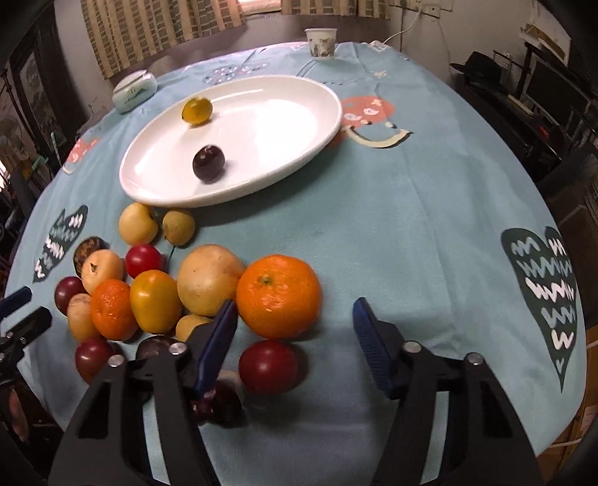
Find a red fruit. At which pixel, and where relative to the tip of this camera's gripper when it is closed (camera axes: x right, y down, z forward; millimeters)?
[267,368], offset (-15, 22, -31)

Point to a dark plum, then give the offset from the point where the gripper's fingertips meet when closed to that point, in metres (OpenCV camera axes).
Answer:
(209, 163), offset (-0.076, -0.106, 0.049)

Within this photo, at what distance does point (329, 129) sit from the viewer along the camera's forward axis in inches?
7.09

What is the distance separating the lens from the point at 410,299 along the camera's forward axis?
0.13 m

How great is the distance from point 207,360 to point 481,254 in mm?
188

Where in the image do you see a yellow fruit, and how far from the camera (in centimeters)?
[197,110], 23.9 centimeters

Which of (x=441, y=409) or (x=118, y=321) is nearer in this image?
(x=441, y=409)

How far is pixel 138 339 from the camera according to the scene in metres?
0.13

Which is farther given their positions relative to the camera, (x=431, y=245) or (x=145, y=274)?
(x=431, y=245)

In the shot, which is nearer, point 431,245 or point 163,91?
point 431,245

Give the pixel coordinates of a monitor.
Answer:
(549, 93)

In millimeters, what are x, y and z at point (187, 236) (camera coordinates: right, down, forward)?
(-84, -6, 162)

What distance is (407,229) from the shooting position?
0.507 ft

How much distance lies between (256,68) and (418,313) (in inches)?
21.26

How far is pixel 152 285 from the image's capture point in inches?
4.62

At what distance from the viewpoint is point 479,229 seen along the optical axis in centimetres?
14.4

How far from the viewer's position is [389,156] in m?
0.20

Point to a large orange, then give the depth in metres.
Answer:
(279,295), 0.104 metres

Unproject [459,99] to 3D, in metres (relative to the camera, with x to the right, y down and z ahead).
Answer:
(0.289, -0.257, 0.268)

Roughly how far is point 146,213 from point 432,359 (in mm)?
210

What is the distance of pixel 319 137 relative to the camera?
18.9cm

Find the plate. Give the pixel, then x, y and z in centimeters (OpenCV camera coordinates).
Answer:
(332, 123), at (3.3, -11.2, 18.9)

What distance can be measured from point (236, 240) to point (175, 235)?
4.8 centimetres
